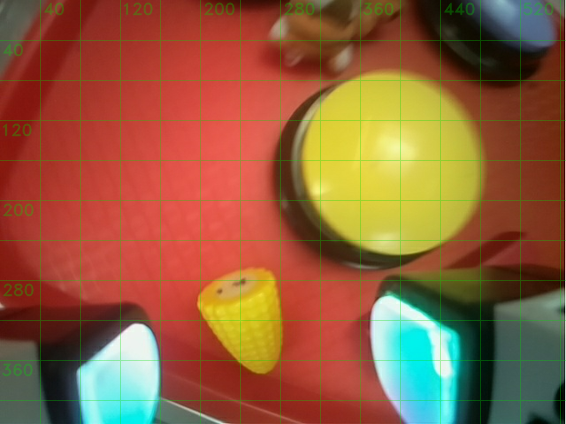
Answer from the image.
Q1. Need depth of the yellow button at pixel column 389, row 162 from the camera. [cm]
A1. 10.5

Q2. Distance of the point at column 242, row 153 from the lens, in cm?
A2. 13.8

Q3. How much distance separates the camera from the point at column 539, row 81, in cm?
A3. 15.1

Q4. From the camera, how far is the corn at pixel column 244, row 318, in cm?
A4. 10.7

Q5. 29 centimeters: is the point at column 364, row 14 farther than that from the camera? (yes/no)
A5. no

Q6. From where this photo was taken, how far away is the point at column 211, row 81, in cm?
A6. 13.9

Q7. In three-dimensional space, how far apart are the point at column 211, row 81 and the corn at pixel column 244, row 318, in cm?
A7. 11.0

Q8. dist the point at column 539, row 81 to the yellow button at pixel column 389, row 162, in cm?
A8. 13.9

